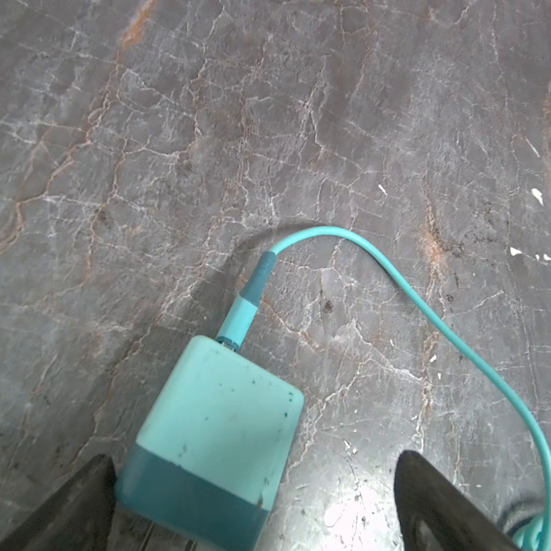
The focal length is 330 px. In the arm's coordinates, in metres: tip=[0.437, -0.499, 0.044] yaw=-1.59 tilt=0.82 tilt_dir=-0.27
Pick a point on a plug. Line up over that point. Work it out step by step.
Plug: at (219, 440)
Going straight down, the gripper lands at: (255, 476)
Offset right in the image ≈ -0.010 m
Offset up in the image ≈ 0.009 m
Image right, in the arm's axes = (cos(yaw), sin(yaw)) = (cos(-1.59), sin(-1.59)) = (-0.019, -1.000)
Image up, in the arm's axes = (-sin(yaw), cos(yaw)) = (1.000, -0.019)
Move = offset right × image right + offset up × image up = -0.010 × (-0.019, -1.000) + 0.009 × (1.000, -0.019) = (0.009, 0.010) m
Target = tip + move = (0.437, -0.499) + (0.009, 0.010) = (0.446, -0.489) m
Distance to move = √(0.009² + 0.010²) = 0.013 m
Lined up before the move (within 0.02 m)? 0.013 < 0.02, so yes
